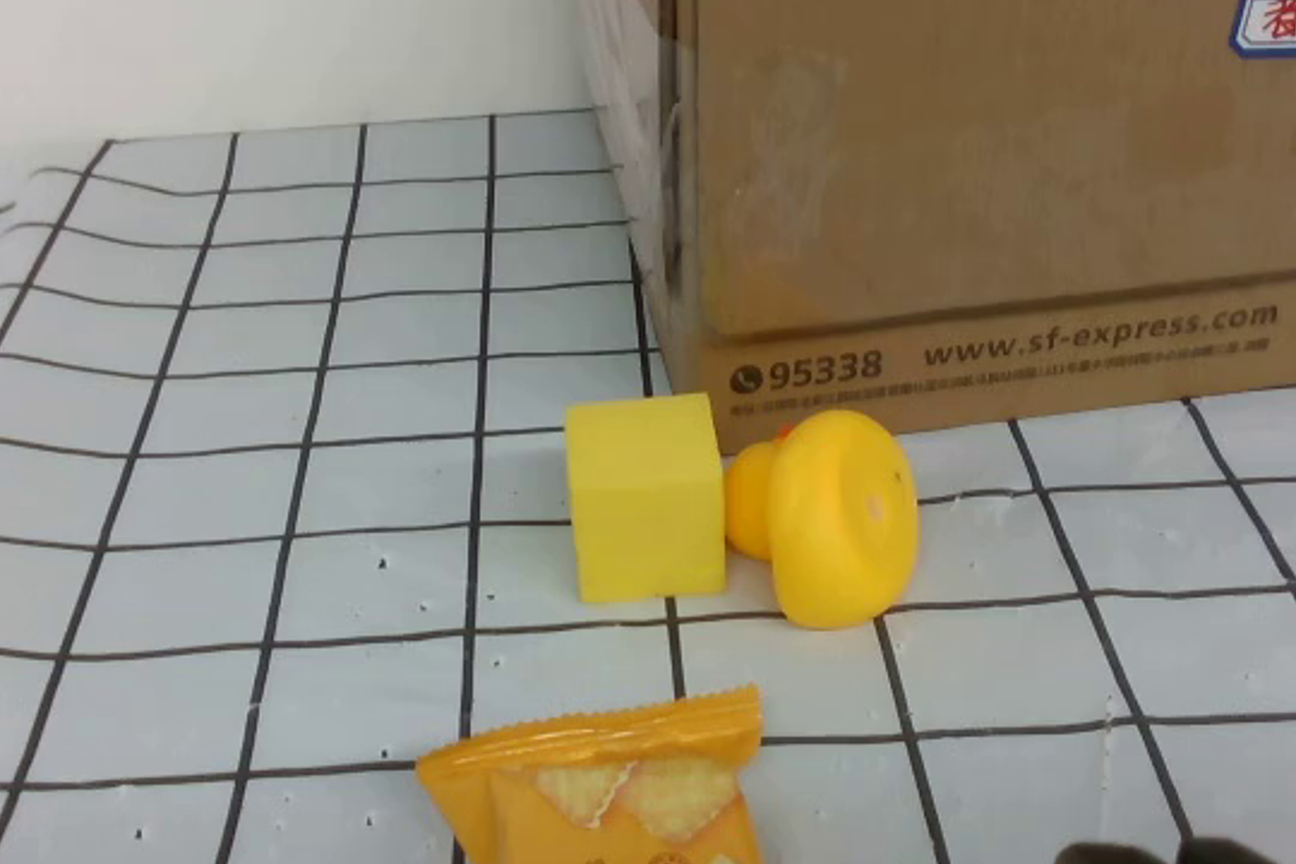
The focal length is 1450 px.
Q: What width must the gripper clear to close on the yellow foam cube? Answer in a sentence.
A: The yellow foam cube has a width of 36 mm.
Q: Need depth of the yellow foam cube from the camera. Answer in a sentence.
A: The camera is separated from the yellow foam cube by 329 mm.
Q: I want to know how far the grid-patterned bench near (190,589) is from the yellow foam cube near (644,498). Answer in a sentence.
A: A straight line from the grid-patterned bench to the yellow foam cube would be 118 mm long.
